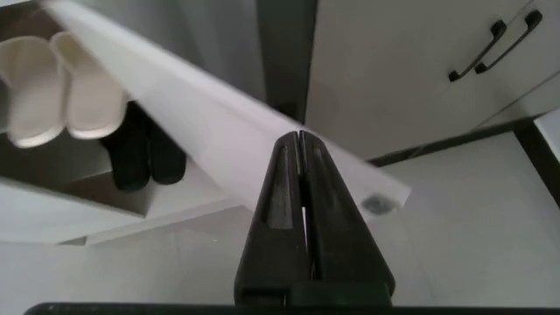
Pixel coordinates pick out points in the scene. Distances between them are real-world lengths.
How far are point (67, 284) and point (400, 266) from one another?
3.647ft

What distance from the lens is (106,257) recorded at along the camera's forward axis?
3.174 ft

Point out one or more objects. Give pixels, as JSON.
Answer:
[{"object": "open door", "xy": [219, 122]}]

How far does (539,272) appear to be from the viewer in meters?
0.961

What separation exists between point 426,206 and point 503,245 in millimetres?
292

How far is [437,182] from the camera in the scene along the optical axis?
1.031m

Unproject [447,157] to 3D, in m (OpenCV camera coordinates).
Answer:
(0.630, 0.004, 1.052)

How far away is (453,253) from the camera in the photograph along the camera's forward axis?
975mm

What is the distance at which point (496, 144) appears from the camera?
1059 mm

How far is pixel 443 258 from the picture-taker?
971 millimetres

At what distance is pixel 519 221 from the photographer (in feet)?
3.299

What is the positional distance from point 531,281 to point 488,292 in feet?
0.507

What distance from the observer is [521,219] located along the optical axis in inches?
39.68

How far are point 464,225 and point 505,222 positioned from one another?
0.498ft

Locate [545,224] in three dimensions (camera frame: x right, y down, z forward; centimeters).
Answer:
(95.6, 24.6, 100.5)
